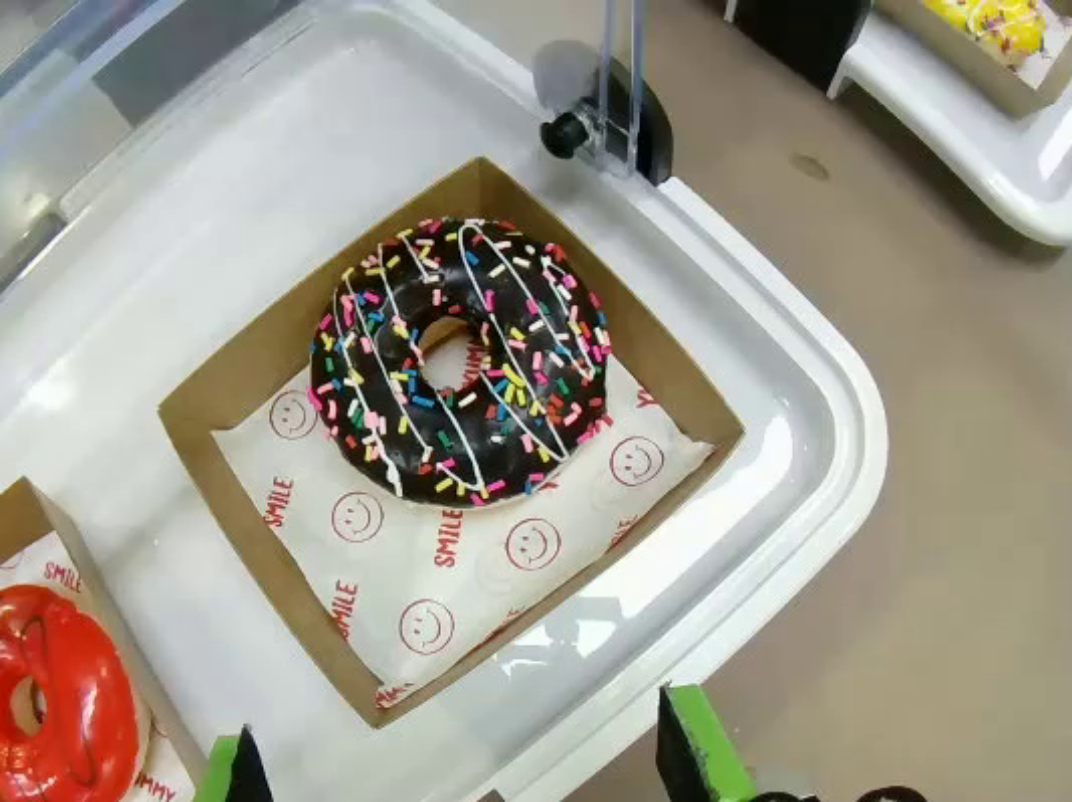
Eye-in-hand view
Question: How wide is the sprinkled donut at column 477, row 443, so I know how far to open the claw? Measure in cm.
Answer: That'd be about 9.0cm.

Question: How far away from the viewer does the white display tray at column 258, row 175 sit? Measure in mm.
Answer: I'd say 279mm.

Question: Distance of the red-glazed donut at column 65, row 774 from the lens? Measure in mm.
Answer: I'd estimate 215mm.

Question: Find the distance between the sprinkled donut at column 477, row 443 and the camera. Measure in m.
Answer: The camera is 0.211m from the sprinkled donut at column 477, row 443.

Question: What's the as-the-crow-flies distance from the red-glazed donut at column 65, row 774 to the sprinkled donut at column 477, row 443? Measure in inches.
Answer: I get 7.0in.

